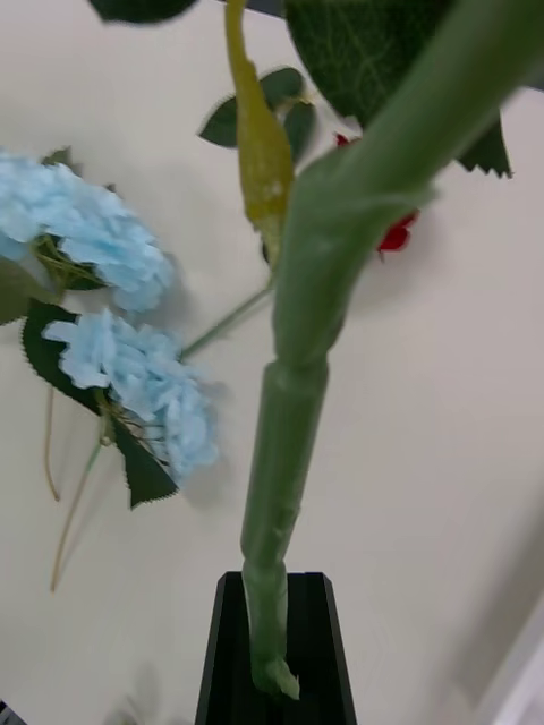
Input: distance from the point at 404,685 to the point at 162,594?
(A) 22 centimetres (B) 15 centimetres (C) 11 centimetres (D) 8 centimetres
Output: A
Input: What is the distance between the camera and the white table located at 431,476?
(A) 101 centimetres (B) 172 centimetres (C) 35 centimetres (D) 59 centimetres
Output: C
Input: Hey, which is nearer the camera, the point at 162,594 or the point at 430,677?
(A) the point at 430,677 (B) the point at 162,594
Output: A
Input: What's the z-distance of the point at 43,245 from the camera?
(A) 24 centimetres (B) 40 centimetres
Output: B
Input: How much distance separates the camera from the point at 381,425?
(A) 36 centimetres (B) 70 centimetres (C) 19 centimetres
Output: A
